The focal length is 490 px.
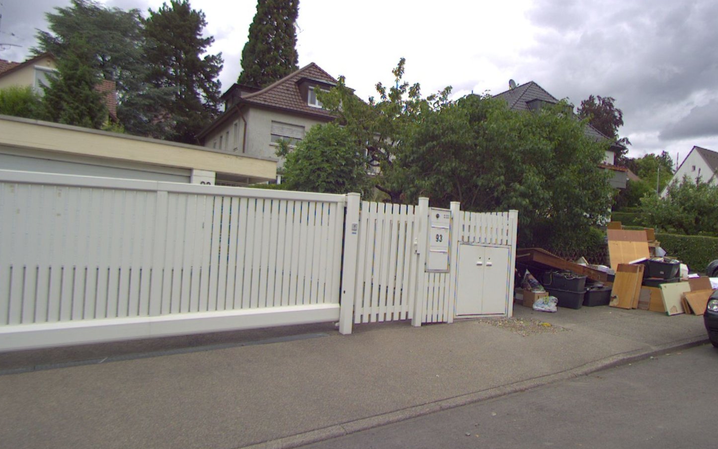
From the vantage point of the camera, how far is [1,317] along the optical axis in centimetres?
443

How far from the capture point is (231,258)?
18.2ft

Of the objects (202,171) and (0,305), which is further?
(202,171)

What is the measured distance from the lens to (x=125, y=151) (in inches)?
412

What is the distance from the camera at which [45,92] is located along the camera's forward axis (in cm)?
1652

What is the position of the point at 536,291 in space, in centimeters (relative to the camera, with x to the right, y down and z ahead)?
(331, 119, 898)

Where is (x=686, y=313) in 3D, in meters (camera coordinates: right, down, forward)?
(5.98, 1.56, 8.73)

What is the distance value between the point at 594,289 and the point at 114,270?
8.73m

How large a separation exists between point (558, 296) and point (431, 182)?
3256 millimetres

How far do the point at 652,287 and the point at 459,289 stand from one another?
474 centimetres

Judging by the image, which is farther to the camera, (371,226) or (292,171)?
(292,171)

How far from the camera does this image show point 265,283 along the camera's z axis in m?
5.76

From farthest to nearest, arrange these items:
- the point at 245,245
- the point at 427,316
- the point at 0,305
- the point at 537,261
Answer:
1. the point at 537,261
2. the point at 427,316
3. the point at 245,245
4. the point at 0,305

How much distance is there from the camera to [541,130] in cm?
888

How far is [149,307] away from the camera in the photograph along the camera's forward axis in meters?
5.07

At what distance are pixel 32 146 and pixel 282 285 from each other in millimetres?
7038

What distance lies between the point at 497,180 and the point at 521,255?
1.68 metres

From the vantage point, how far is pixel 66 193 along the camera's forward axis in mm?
4678

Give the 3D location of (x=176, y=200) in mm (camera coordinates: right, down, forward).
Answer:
(-1924, -245, 5222)

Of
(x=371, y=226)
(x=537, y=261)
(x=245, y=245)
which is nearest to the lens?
(x=245, y=245)

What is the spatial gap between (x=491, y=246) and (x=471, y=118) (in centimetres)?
288

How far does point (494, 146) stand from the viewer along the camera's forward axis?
28.8 feet
